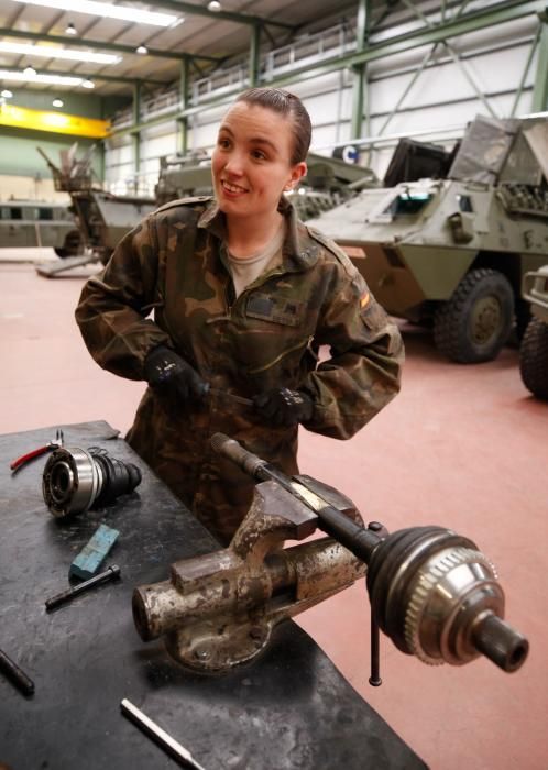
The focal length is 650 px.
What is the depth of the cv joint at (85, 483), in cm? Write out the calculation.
Edge pixels: (41, 482), (141, 482)
Physical size ≈ 20.9 cm
Size in the image = 141 − 41 = 100 px
Depth = focal length × physical size ÷ size in the image = 650 × 20.9 ÷ 100 = 135.8 cm
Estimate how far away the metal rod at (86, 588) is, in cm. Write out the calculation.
Edge pixels: (45, 607), (120, 570)
Physical size ≈ 14.6 cm
Size in the image = √((120 − 45)² + (607 − 570)²) = 84 px
Depth = focal length × physical size ÷ size in the image = 650 × 14.6 ÷ 84 = 113.0 cm
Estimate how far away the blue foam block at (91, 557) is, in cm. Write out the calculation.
Edge pixels: (113, 528), (73, 582)
Physical size ≈ 12.4 cm
Size in the image = √((113 − 73)² + (582 − 528)²) = 67 px
Depth = focal length × physical size ÷ size in the image = 650 × 12.4 ÷ 67 = 120.3 cm
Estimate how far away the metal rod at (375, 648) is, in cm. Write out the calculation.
Edge pixels: (373, 612), (372, 686)
Physical size ≈ 13.0 cm
Size in the image = √((373 − 372)² + (686 − 612)²) = 74 px
Depth = focal length × physical size ÷ size in the image = 650 × 13.0 ÷ 74 = 114.2 cm
